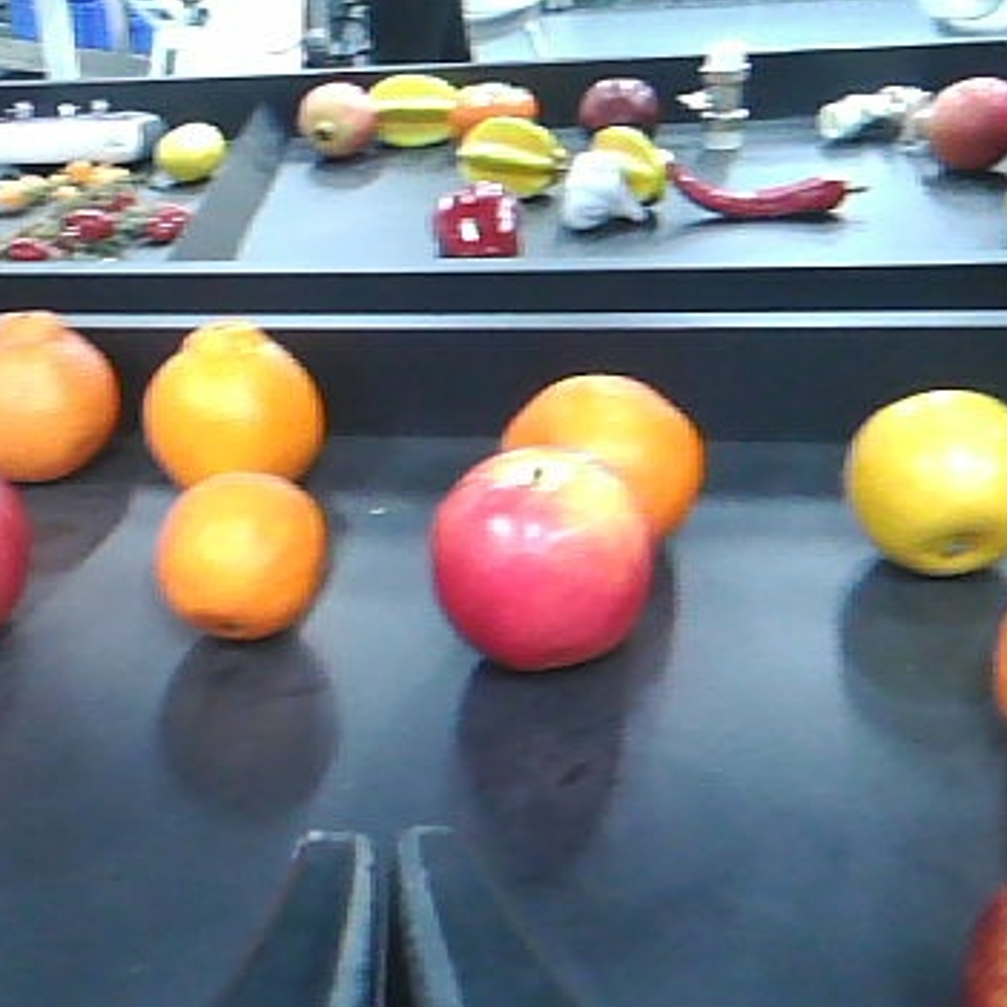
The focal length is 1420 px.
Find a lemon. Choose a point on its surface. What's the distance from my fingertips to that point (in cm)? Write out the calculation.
Where the fingertips would meet: pixel (373, 938), depth ≈ 12.0 cm
Lemon: pixel (942, 469), depth ≈ 63.1 cm
Forward = object depth − fingertip depth = 63.1 − 12.0 = 51.1 cm
Right of the fingertips ≈ 25.2 cm
Down from the fingertips ≈ -8.1 cm
Straight-line distance = √(forward² + right² + down²) = √(51.1² + 25.2² + (-8.1)²) = 57.5 cm
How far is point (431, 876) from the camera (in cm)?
10.6
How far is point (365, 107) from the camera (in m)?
1.50
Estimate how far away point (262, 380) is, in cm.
76.6
